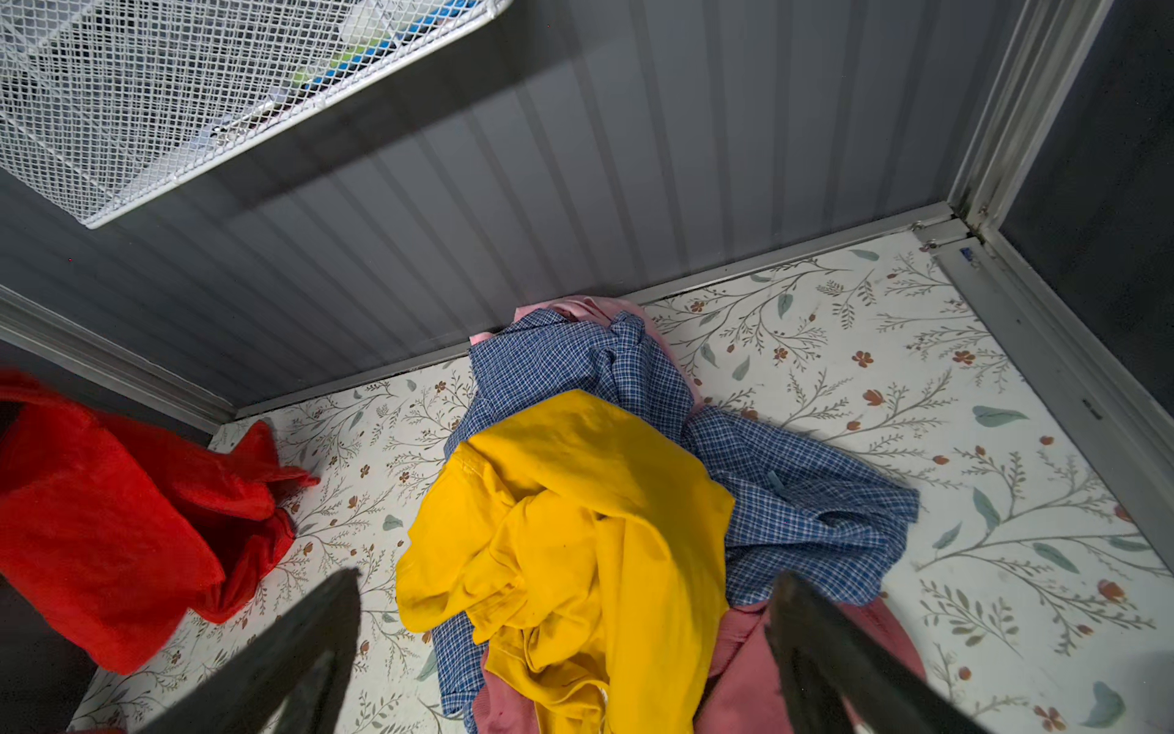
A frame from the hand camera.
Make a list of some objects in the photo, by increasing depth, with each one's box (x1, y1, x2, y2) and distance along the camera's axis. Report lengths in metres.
1. pink cloth: [472, 599, 925, 734]; 0.261 m
2. yellow cloth: [397, 391, 734, 734]; 0.286 m
3. blue checkered cloth: [433, 310, 918, 734]; 0.293 m
4. red cloth: [0, 373, 318, 674]; 0.379 m
5. pink cloth: [470, 295, 702, 406]; 0.471 m

